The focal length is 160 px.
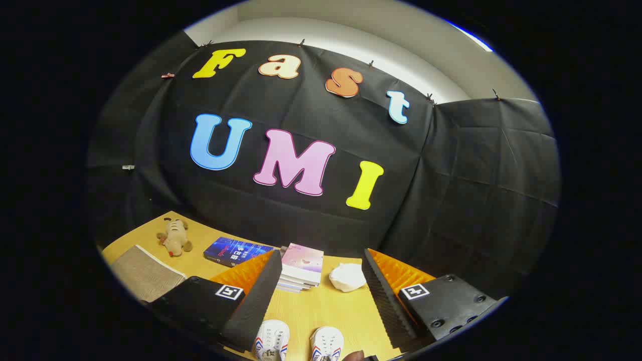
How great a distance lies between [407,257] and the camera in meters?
0.905

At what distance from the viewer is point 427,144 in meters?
1.016

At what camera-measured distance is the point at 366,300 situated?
47.2 centimetres

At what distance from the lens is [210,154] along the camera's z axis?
691 mm

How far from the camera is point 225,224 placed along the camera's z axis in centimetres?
76.5

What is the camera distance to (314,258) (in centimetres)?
59.6

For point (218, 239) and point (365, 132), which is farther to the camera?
point (365, 132)

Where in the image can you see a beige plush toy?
[173,236]

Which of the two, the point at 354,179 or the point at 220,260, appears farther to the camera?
the point at 354,179

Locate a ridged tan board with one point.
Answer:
(143, 274)

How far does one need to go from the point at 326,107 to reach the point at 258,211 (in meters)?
0.725

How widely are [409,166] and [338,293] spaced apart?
912 millimetres

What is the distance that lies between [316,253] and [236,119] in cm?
83.8

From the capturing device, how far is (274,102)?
724 millimetres

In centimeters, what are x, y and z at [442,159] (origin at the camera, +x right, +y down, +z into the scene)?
(77.2, -20.9, 88.3)

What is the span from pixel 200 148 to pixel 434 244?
4.837ft

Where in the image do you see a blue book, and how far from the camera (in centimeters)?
(233, 250), 53.2 centimeters

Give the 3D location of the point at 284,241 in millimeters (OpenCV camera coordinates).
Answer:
(-229, 345, 846)

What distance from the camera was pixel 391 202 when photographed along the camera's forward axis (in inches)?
38.18

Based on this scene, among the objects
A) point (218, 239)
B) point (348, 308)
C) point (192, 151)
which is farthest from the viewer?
point (192, 151)
